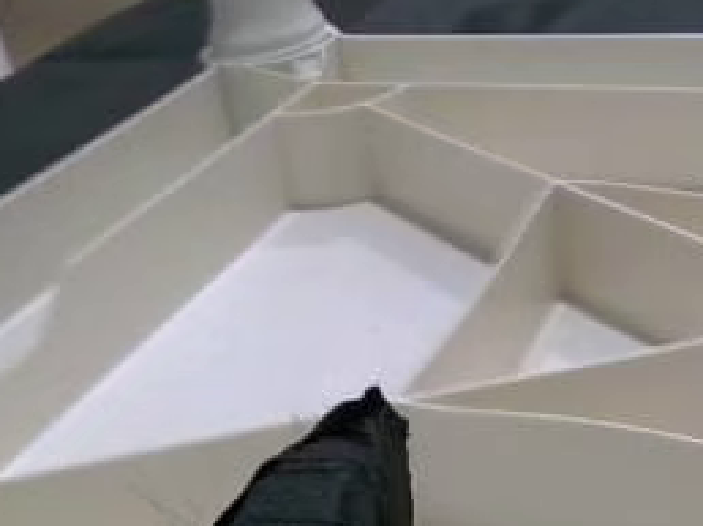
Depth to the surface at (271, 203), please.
36.0 cm
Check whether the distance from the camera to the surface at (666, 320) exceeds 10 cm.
yes
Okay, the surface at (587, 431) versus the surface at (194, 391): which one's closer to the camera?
the surface at (587, 431)
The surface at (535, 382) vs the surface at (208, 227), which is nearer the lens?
the surface at (535, 382)
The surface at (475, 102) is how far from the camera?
35.0 cm
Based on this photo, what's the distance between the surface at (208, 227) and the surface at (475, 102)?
9.1 cm
